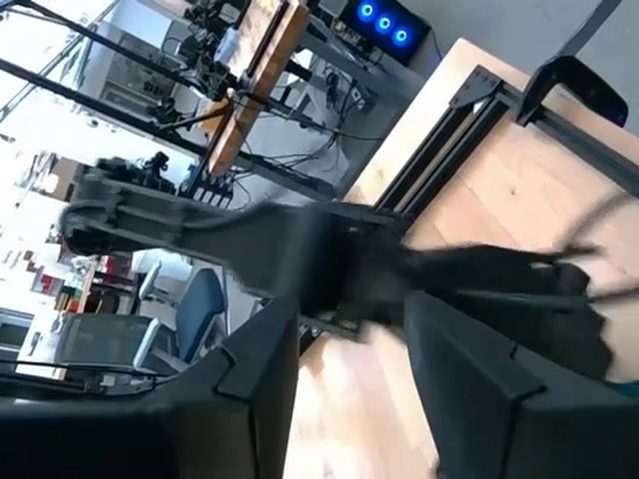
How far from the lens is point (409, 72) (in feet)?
7.641

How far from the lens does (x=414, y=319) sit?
9.9 centimetres

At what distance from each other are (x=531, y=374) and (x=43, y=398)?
80.3cm

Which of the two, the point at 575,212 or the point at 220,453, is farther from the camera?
the point at 575,212

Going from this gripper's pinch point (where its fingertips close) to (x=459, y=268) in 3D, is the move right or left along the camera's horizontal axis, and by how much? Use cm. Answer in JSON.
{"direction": "right", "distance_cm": 5.4}

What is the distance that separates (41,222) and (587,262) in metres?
5.089

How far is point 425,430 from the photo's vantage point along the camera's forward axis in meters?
0.470

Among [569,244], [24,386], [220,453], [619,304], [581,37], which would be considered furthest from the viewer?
[581,37]

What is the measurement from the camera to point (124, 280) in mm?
4443

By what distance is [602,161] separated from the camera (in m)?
0.388

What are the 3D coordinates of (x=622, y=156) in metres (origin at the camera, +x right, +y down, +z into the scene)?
(0.260, -0.072, 0.370)

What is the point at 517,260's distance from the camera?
0.660 feet

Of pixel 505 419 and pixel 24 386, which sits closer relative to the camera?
pixel 505 419

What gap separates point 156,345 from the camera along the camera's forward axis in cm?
219.1

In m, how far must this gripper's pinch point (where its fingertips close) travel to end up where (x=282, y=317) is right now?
0.029

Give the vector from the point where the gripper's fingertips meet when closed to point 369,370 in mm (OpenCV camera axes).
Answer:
(57, 157, 468)

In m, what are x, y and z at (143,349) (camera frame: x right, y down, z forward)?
(-0.865, 0.539, 2.112)

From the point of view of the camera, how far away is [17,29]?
13.326 feet

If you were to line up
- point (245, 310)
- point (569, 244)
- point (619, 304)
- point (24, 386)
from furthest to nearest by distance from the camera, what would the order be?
point (245, 310)
point (24, 386)
point (569, 244)
point (619, 304)

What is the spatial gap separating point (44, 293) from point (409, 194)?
178.70 inches

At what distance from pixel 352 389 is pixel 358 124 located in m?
1.698

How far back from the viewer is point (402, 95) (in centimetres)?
184.8

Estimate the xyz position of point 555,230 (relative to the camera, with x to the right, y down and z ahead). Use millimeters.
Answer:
(226, -8, 414)

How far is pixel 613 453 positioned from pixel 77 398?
81.1 cm

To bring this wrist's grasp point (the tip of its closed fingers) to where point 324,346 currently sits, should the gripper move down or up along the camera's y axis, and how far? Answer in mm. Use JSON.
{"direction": "down", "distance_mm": 152}

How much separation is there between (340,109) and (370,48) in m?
0.380

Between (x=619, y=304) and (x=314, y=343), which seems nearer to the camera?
(x=619, y=304)
